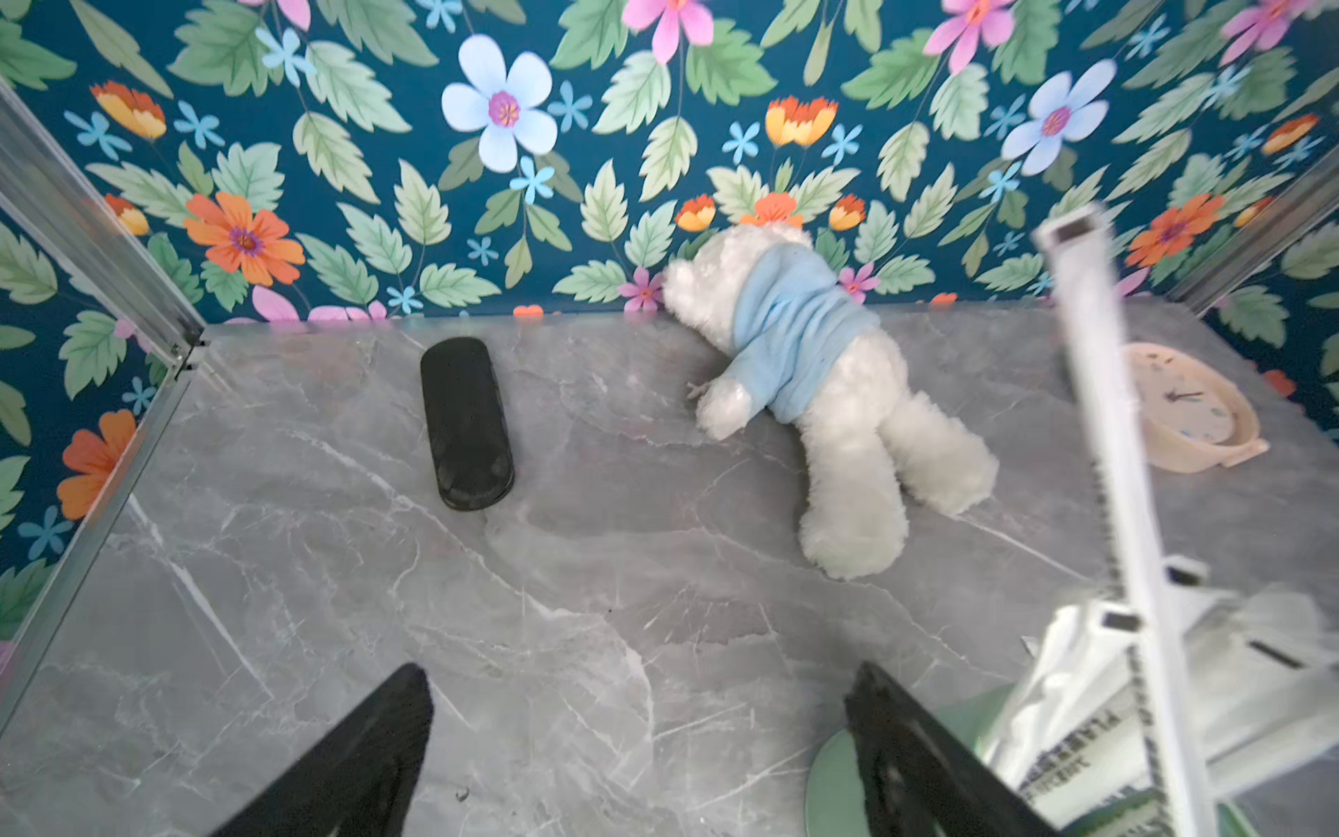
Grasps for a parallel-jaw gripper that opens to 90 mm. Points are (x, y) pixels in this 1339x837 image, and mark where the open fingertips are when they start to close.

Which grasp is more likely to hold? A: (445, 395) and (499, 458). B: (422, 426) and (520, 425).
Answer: B

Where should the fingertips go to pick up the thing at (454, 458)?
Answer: [[421, 439], [518, 415]]

